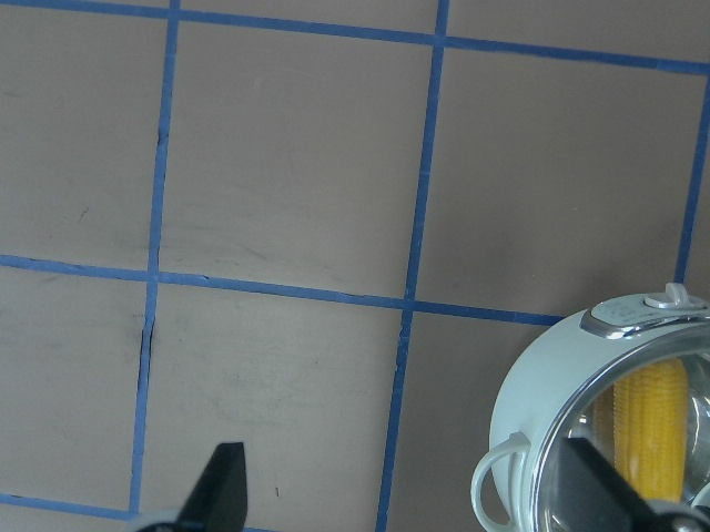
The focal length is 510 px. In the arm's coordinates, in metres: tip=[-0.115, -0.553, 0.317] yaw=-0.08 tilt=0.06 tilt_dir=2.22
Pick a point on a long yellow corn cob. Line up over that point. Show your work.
Long yellow corn cob: pixel (651, 396)
Going straight down, the gripper lands at: (385, 308)
Gap right in the image ≈ 0.198 m
Gap up in the image ≈ -0.053 m
Image right, in the arm's axes = (cos(yaw), sin(yaw)) = (cos(-0.08), sin(-0.08)) = (0.997, -0.080)
Image up, in the arm's axes = (-sin(yaw), cos(yaw)) = (0.080, 0.997)
Move = gap right · image right + gap up · image up = 0.198 · (0.997, -0.080) + (-0.053) · (0.080, 0.997) = (0.193, -0.069) m
Goal = tip + move = (-0.115, -0.553) + (0.193, -0.069) = (0.078, -0.622) m
Length of the move = √(0.193² + (-0.069)²) = 0.205 m
Lined up before moving (within 0.02 m)? 0.205 ≥ 0.02, so no
